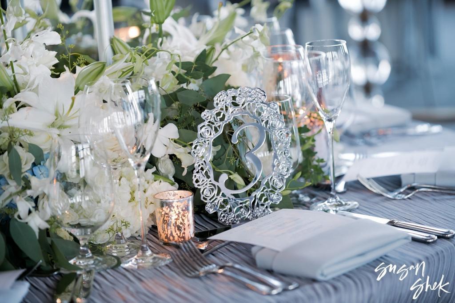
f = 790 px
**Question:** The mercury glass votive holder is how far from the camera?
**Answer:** Roughly 38 inches

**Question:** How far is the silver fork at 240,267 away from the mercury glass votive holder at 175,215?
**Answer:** Roughly 5 inches

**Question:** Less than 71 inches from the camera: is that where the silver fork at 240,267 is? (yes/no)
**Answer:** Yes

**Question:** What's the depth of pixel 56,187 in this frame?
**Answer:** Roughly 35 inches

